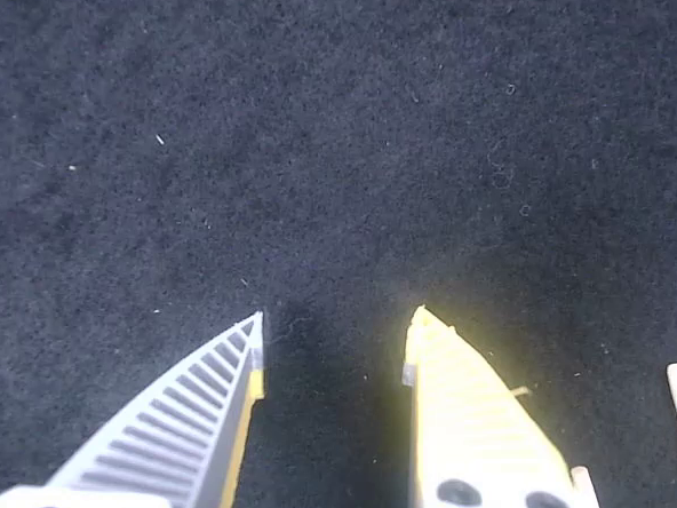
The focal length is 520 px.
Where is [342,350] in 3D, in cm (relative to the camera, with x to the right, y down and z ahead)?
(0.1, 2.7, 14.4)

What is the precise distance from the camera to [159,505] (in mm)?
69

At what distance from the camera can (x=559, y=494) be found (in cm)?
7.5

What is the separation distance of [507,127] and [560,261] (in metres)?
0.041

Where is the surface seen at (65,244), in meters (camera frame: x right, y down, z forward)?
(-0.071, -0.003, 0.135)

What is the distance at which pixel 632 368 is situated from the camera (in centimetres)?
15.4

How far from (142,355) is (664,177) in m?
0.155

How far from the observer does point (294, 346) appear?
14.2cm

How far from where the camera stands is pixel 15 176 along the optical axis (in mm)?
133

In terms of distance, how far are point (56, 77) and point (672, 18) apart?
17.2cm

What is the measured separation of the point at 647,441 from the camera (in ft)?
0.511

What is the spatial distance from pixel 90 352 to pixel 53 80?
2.82 inches

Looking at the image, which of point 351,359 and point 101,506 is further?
point 351,359

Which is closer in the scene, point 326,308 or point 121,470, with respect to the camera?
point 121,470

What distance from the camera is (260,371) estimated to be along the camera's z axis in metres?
0.113

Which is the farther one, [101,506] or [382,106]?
[382,106]

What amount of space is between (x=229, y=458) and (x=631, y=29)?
0.155m

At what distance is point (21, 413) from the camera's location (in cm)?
13.4

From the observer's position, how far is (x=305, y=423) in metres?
0.143

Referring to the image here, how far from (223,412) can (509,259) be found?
93 millimetres

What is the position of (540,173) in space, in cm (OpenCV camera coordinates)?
(5.7, -2.3, 14.9)
